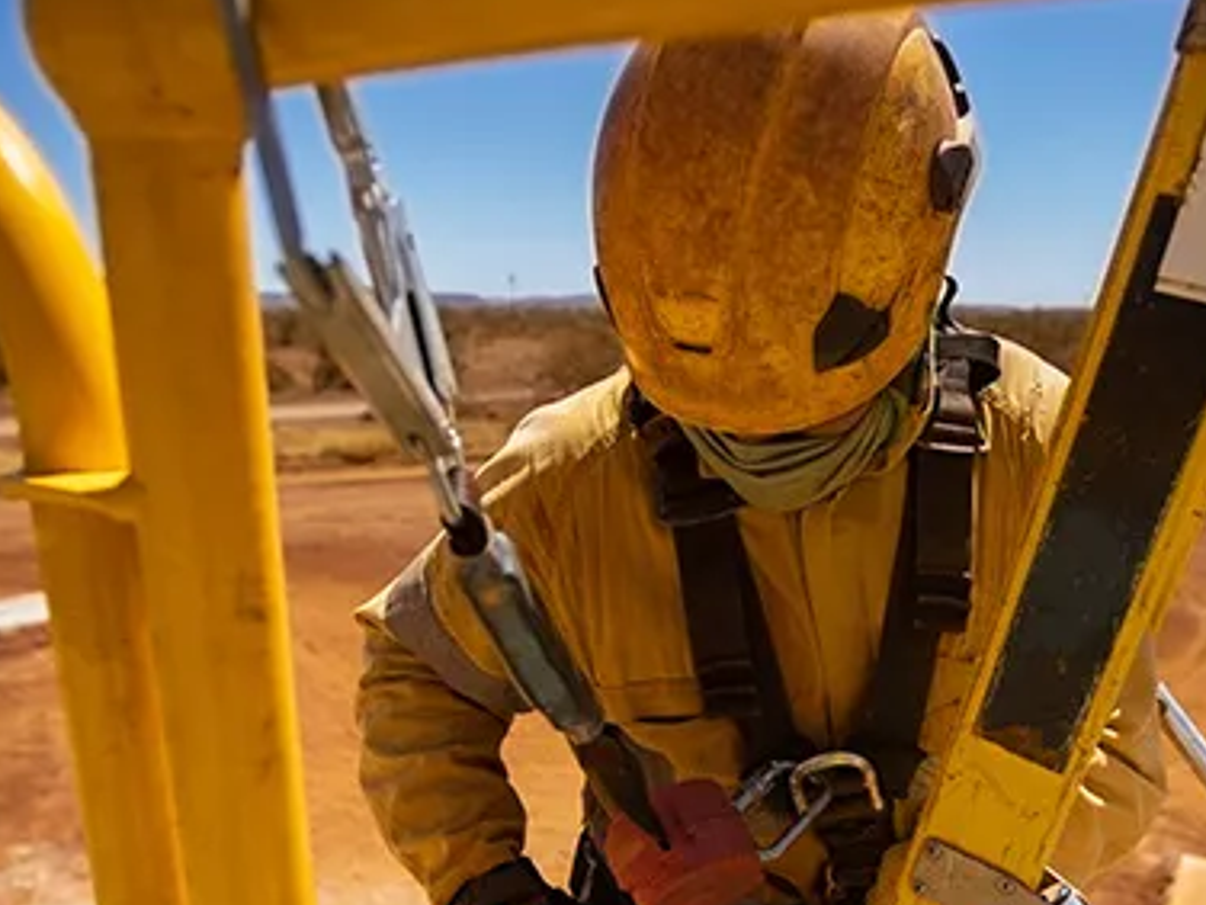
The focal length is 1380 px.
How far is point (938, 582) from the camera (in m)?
0.954
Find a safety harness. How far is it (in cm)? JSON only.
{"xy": [893, 678], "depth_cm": 97.7}
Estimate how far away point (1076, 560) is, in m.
0.570
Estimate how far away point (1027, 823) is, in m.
0.597
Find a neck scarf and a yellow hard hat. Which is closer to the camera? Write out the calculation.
Neck scarf: pixel (803, 457), depth ≈ 92.4 cm
Yellow hard hat: pixel (781, 216), depth ≈ 78.7 cm
Comparison: 78.7 < 92.4
Closer to the camera: yellow hard hat
